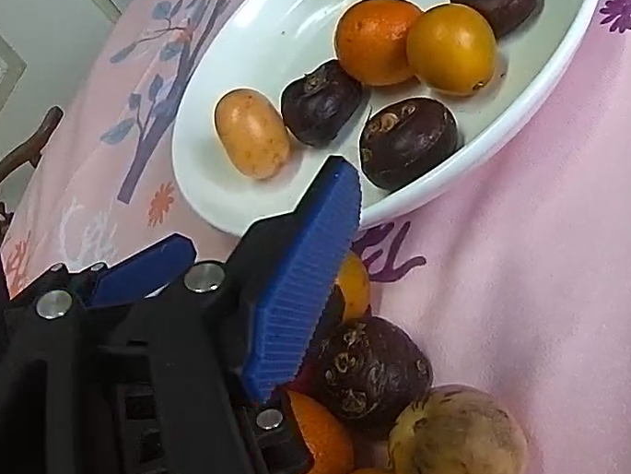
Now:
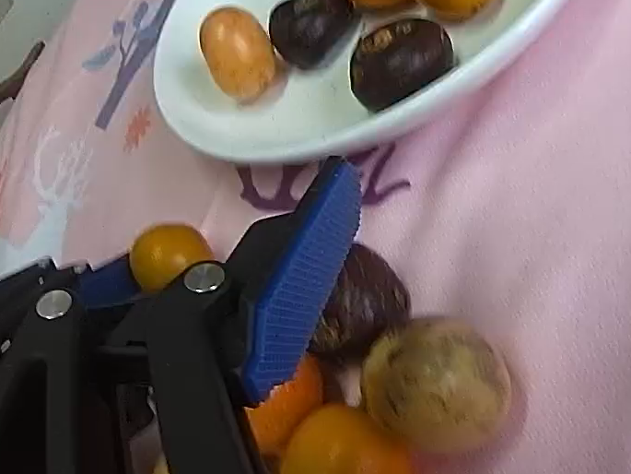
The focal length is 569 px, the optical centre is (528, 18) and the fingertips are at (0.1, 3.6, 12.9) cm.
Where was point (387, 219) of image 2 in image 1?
[406, 295]
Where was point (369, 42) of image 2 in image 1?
[377, 124]
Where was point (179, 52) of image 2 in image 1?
[195, 131]
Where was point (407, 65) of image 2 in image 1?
[413, 146]
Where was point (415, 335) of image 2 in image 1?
[437, 405]
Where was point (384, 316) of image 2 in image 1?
[407, 387]
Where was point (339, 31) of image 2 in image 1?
[348, 111]
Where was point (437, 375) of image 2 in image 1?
[458, 441]
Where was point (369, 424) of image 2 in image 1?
out of view
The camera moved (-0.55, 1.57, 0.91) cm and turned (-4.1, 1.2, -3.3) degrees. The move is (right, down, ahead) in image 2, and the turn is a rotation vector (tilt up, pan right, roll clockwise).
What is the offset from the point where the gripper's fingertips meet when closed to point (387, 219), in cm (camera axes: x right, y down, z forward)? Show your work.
Same point in image 1: (406, 295)
Lens distortion: too large to triangulate
Estimated depth ≈ 19.2 cm
Right of the camera ≈ -5.1 cm
Down from the camera ≈ 7.2 cm
From the fingertips = (right, down, depth) - fingertips = (-5.1, 7.2, 19.2) - (0.1, 3.6, 12.9) = (-5.2, 3.6, 6.3) cm
If I closed now, would that point be between the fingertips? no
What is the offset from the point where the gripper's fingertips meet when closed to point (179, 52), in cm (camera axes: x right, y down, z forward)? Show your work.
Same point in image 1: (195, 131)
Lens distortion: too large to triangulate
Estimated depth ≈ 26.5 cm
Right of the camera ≈ -18.8 cm
Down from the camera ≈ 1.8 cm
From the fingertips = (right, down, depth) - fingertips = (-18.8, 1.8, 26.5) - (0.1, 3.6, 12.9) = (-18.9, -1.8, 13.6) cm
If I closed now, would that point be between the fingertips? no
